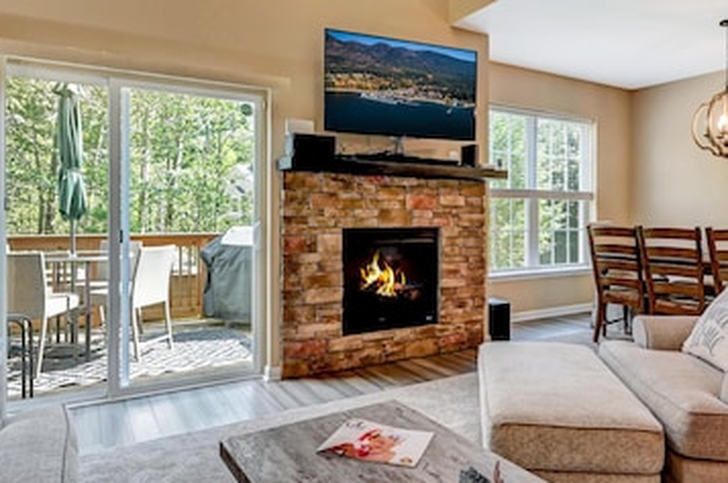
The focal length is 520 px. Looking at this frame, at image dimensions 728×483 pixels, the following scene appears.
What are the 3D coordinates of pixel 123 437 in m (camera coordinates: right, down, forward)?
(-1.16, 0.94, 2.77)

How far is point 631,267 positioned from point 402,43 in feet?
7.91

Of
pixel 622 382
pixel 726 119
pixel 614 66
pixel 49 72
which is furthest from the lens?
pixel 614 66

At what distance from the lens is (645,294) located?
3.78 meters

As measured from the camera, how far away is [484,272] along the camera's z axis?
4.30 meters

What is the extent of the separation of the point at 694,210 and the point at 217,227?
482 cm

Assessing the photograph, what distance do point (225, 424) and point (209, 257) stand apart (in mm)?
1191

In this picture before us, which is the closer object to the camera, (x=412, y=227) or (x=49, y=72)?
(x=49, y=72)

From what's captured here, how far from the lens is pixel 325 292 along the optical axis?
12.1 feet

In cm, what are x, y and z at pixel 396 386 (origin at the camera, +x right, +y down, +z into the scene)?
(22, 90, 338)

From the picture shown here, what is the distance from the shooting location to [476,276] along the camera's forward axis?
4.26 metres

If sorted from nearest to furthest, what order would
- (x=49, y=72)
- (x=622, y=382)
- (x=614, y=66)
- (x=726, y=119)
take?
(x=622, y=382)
(x=49, y=72)
(x=726, y=119)
(x=614, y=66)

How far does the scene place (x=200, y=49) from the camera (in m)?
3.27

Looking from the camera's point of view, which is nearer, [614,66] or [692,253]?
[692,253]

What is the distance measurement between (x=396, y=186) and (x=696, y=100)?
12.0ft

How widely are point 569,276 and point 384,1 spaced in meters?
3.45

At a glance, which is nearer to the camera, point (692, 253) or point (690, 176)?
point (692, 253)

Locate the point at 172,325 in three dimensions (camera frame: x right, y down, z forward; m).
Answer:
(-1.27, 0.55, 3.74)

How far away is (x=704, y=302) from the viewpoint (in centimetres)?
347

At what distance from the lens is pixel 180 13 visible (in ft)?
10.6

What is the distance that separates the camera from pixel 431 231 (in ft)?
13.5

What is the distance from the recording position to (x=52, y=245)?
3225 mm

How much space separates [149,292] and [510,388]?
8.04 feet
